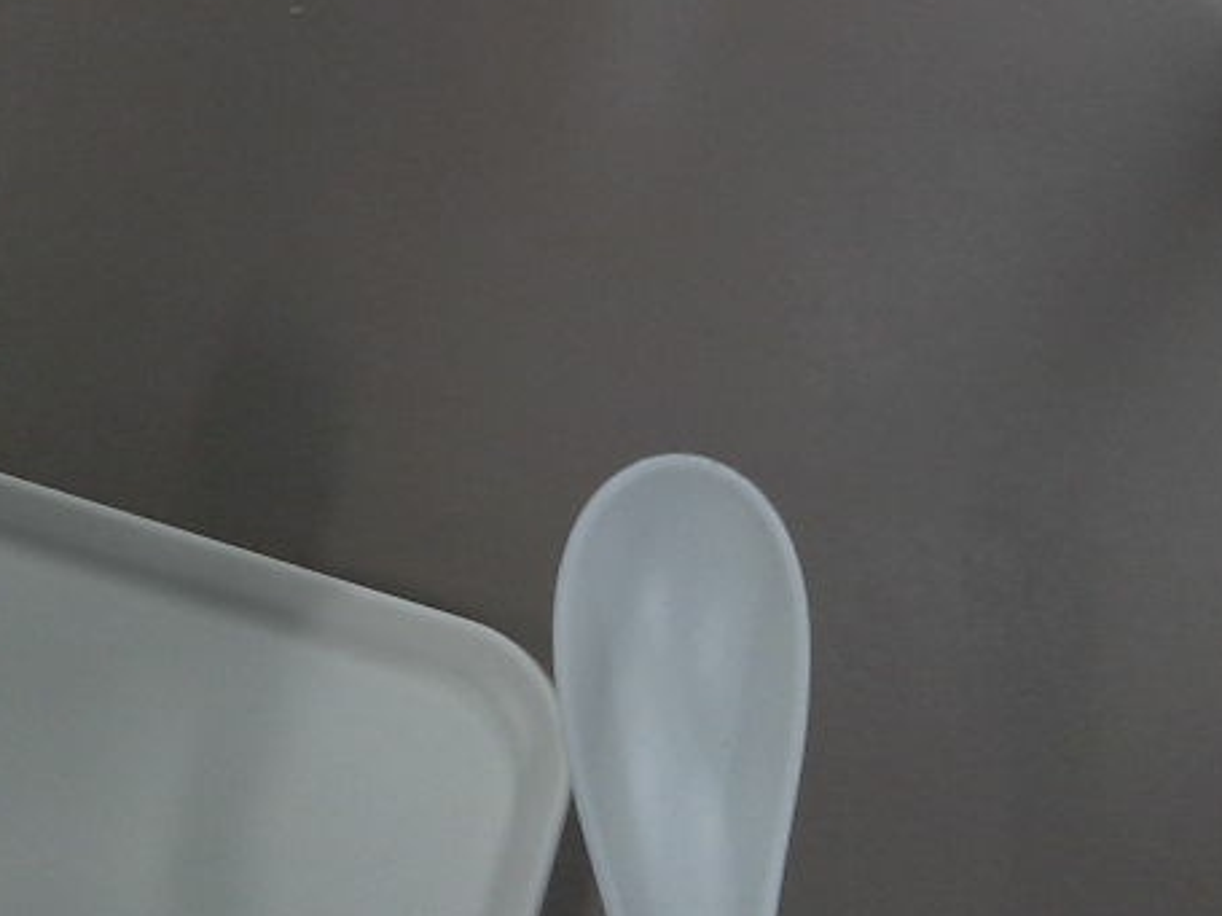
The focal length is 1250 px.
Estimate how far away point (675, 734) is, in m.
0.201
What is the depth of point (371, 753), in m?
0.290
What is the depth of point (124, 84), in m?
0.352
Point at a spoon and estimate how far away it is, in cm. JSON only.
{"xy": [686, 756], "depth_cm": 19.8}
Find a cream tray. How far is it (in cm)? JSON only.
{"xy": [100, 807], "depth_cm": 27.1}
